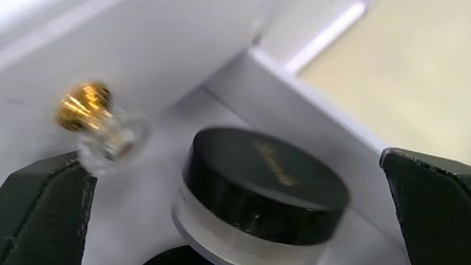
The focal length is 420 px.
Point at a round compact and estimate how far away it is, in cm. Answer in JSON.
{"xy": [258, 207], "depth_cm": 10.3}
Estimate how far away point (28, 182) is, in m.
0.072
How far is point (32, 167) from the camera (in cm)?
8.0
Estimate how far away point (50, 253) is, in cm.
7.0
